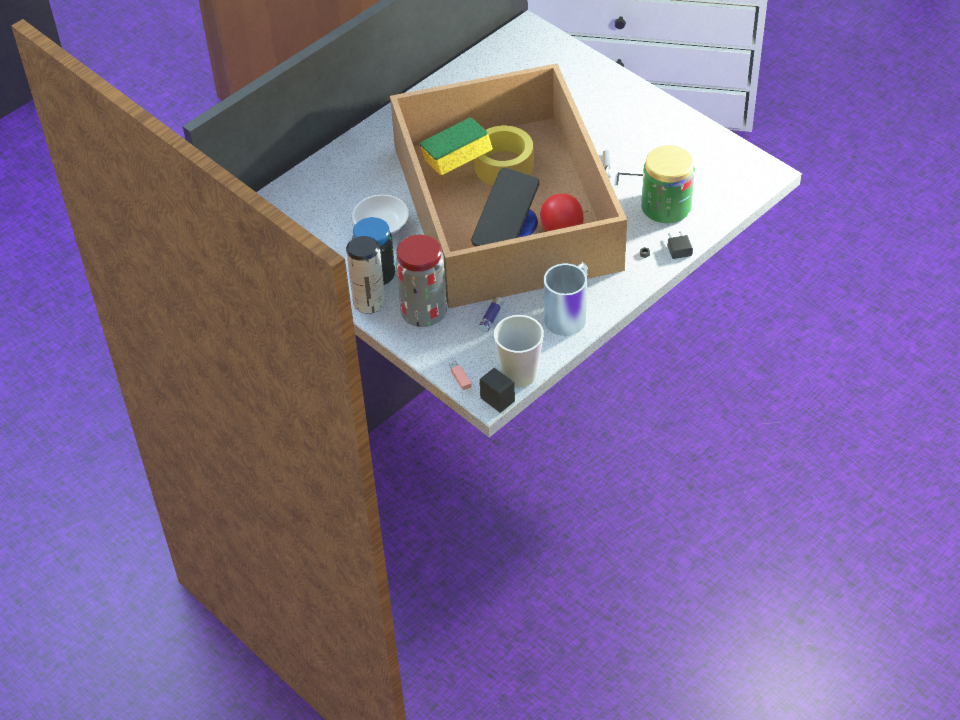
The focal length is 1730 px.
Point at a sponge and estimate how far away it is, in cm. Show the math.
Pixel: (456, 146)
Endpoints: (426, 161), (486, 131)
Span in the image = √((486 − 426)² + (161 − 131)²) = 67 px
Real span ≈ 11.5 cm
Distance from the camera = focal length × real span ÷ span in the image = 1730 × 11.5 ÷ 67 = 296.9 cm
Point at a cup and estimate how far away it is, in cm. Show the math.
Pixel: (519, 348)
Endpoints: (519, 315), (519, 386)
Span in the image = 386 − 315 = 71 px
Real span ≈ 11.1 cm
Distance from the camera = focal length × real span ÷ span in the image = 1730 × 11.1 ÷ 71 = 270.5 cm
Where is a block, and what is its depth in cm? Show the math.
Pixel: (497, 390)
Endpoints: (481, 378), (513, 402)
Span in the image = √((513 − 481)² + (402 − 378)²) = 40 px
Real span ≈ 6.4 cm
Distance from the camera = focal length × real span ÷ span in the image = 1730 × 6.4 ÷ 40 = 276.8 cm
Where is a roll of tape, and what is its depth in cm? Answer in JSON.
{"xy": [505, 143], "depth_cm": 304.5}
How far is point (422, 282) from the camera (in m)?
2.715
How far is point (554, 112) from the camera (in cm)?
309.1
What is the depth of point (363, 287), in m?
2.773
